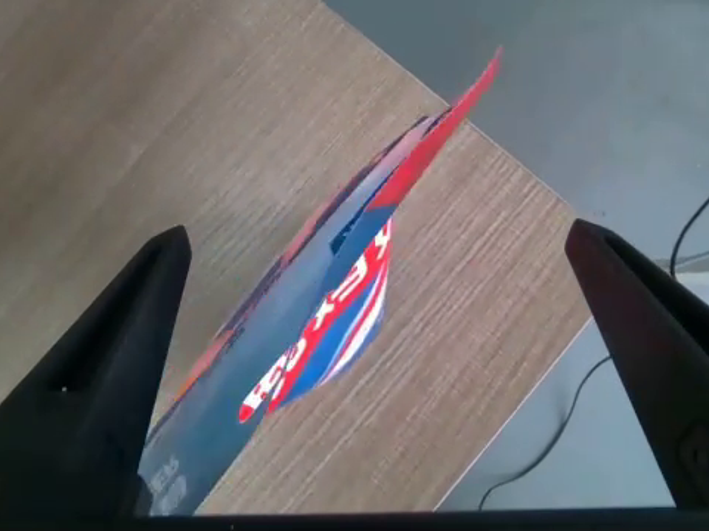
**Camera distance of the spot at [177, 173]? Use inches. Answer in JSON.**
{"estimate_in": 11.1}

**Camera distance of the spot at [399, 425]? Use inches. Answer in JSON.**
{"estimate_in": 11.0}

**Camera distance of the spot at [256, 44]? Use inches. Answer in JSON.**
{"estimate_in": 11.5}

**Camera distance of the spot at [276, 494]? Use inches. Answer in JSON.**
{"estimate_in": 10.7}

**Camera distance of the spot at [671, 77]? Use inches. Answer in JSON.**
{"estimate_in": 45.8}

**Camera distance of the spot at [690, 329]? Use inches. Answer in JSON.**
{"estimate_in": 3.5}

